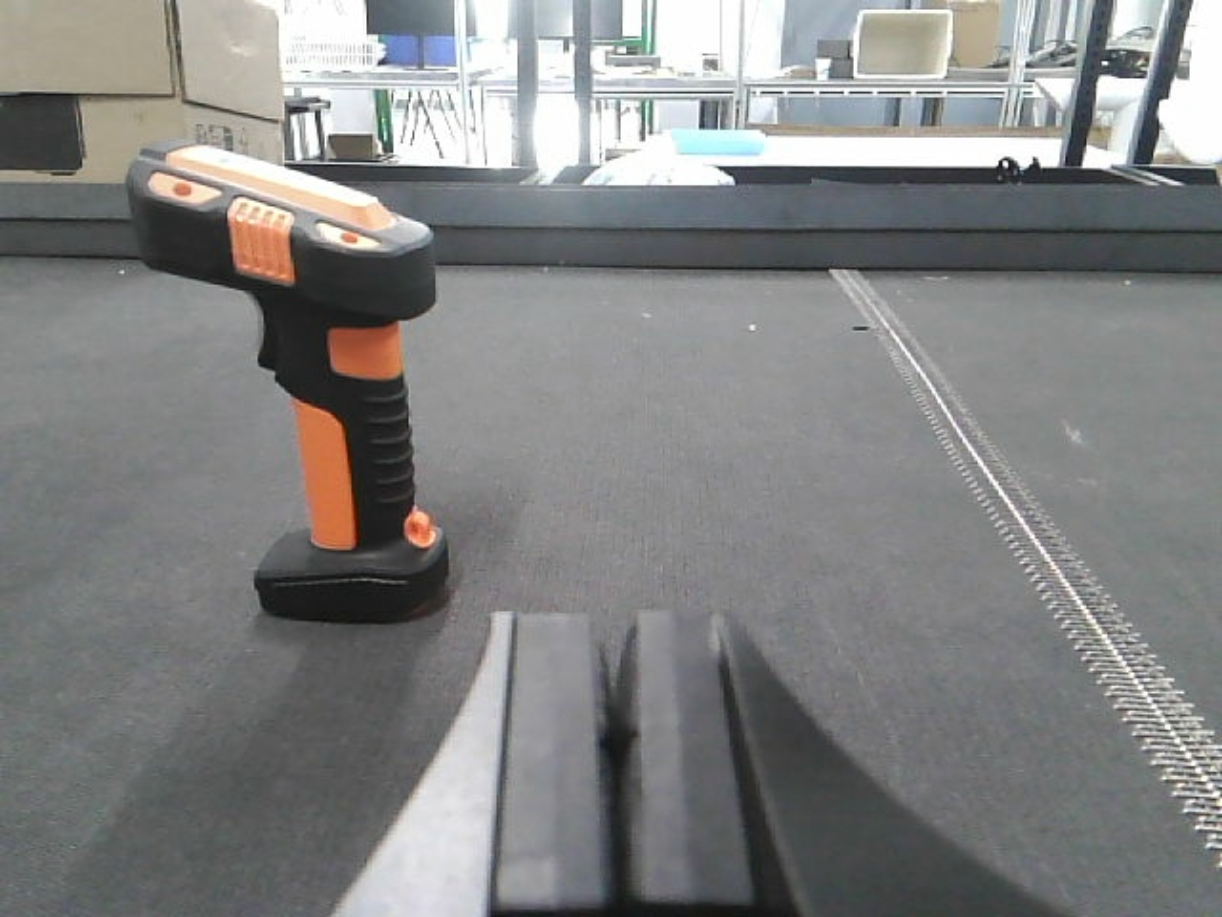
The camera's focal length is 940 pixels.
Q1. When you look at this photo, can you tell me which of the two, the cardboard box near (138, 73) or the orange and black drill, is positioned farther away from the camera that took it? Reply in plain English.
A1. Looks like the cardboard box.

